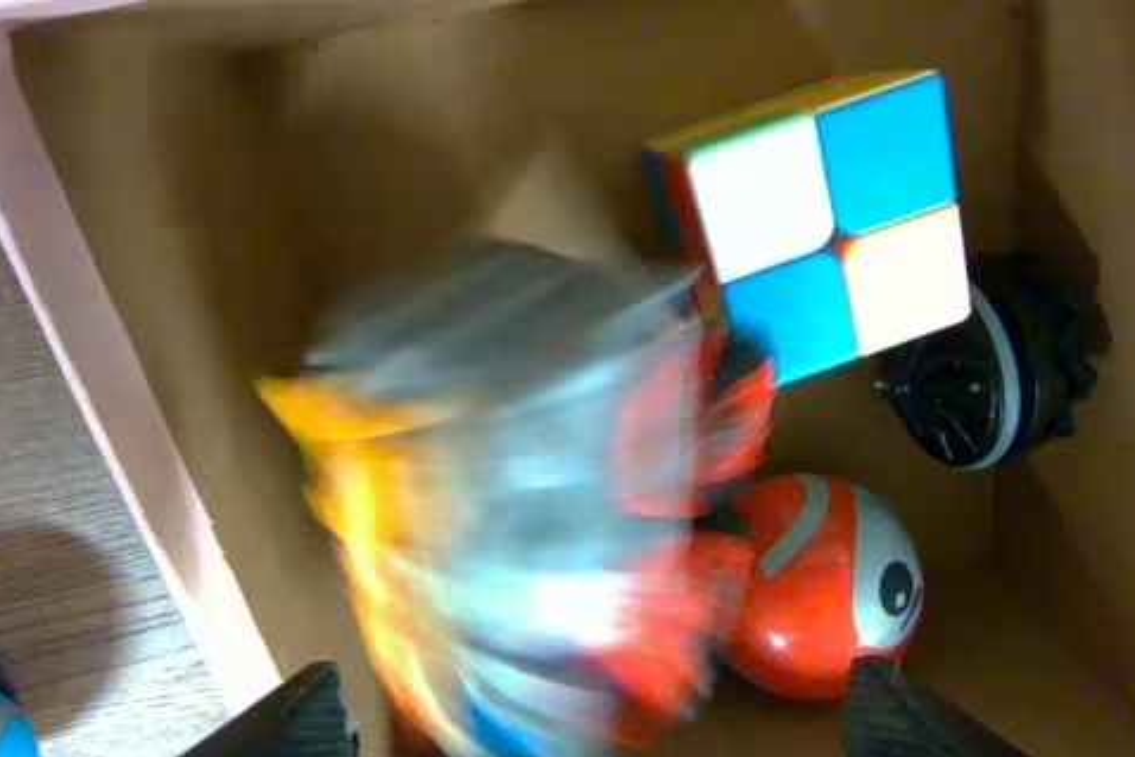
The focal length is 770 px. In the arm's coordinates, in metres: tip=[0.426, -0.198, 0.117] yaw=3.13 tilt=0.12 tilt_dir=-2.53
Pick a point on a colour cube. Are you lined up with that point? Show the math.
Colour cube: pixel (806, 186)
Going straight down, the gripper lands at: (579, 563)
Gap right in the picture ≈ 0.045 m
Gap up in the picture ≈ 0.056 m
Picture right, in the arm's axes = (cos(yaw), sin(yaw)) = (cos(3.13), sin(3.13)) = (-1.000, 0.012)
Picture up, in the arm's axes = (-sin(yaw), cos(yaw)) = (-0.012, -1.000)
Move = gap right * picture right + gap up * picture up = 0.045 * (-1.000, 0.012) + 0.056 * (-0.012, -1.000) = (-0.046, -0.055) m
Target = tip + move = (0.426, -0.198) + (-0.046, -0.055) = (0.380, -0.253) m
Length of the move = sqrt((-0.046)^2 + (-0.055)^2) = 0.072 m
Lined up (within 0.02 m)? 0.072 >= 0.02, so no
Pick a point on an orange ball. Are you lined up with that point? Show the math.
Orange ball: pixel (832, 603)
Going straight down, the gripper lands at: (579, 563)
Gap right in the picture ≈ 0.062 m
Gap up in the picture ≈ -0.038 m
Picture right, in the arm's axes = (cos(yaw), sin(yaw)) = (cos(3.13), sin(3.13)) = (-1.000, 0.012)
Picture up, in the arm's axes = (-sin(yaw), cos(yaw)) = (-0.012, -1.000)
Move = gap right * picture right + gap up * picture up = 0.062 * (-1.000, 0.012) + (-0.038) * (-0.012, -1.000) = (-0.062, 0.039) m
Target = tip + move = (0.426, -0.198) + (-0.062, 0.039) = (0.364, -0.159) m
Length of the move = sqrt((-0.062)^2 + 0.039^2) = 0.073 m
Lined up (within 0.02 m)? 0.073 >= 0.02, so no
